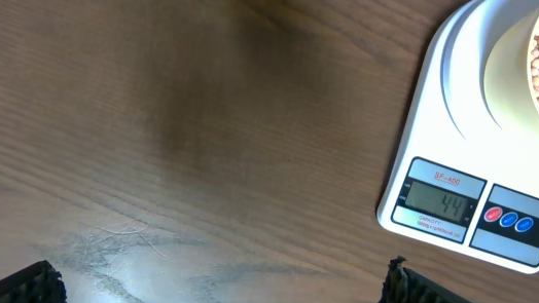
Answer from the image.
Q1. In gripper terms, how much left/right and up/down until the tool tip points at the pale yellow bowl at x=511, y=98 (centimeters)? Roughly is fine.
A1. 20 cm to the right; 2 cm up

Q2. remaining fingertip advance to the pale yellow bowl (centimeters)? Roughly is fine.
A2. 16 cm

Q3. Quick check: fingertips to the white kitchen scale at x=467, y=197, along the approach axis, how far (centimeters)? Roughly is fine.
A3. 16 cm

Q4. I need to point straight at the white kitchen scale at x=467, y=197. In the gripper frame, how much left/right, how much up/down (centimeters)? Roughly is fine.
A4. 20 cm to the right; 7 cm down

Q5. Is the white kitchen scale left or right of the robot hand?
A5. right

